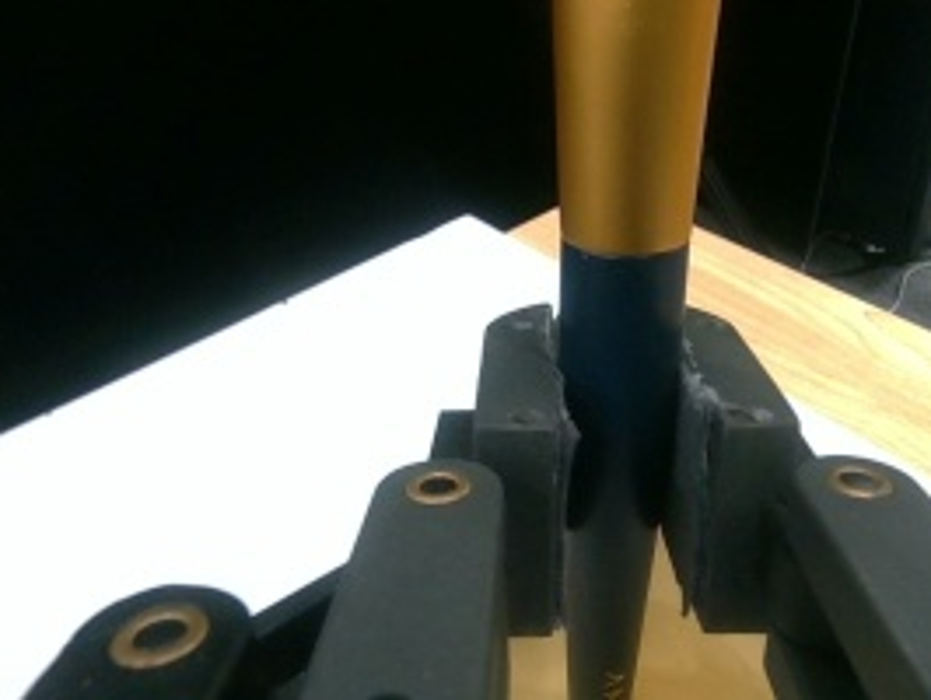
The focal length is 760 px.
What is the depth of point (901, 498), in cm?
7.1
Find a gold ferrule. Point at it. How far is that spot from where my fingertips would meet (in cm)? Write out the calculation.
Where the fingertips would meet: at (608, 439), depth ~ 11.2 cm
Gold ferrule: at (635, 19), depth ~ 6.8 cm
Forward = object depth - fingertip depth = 6.8 - 11.2 = -4.4 cm
Right of the fingertips ~ -0.1 cm
Down from the fingertips ~ -4.0 cm
Total distance = sqrt(forward**2 + right**2 + down**2) = sqrt((-4.4)**2 + (-0.1)**2 + (-4.0)**2) = 5.9 cm
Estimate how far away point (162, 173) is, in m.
0.541
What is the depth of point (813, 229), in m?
1.341
